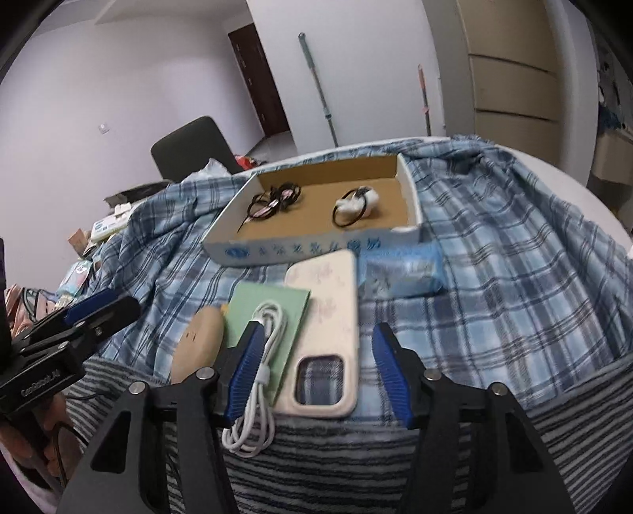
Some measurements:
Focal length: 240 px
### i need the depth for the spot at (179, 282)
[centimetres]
~29.6 cm

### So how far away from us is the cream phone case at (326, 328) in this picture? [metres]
~0.177 m

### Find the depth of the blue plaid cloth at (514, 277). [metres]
~0.175 m

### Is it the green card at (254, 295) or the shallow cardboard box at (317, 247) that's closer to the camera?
the green card

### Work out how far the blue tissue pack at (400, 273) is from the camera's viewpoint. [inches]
~7.4 in

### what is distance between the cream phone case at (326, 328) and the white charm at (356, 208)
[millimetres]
~157 mm

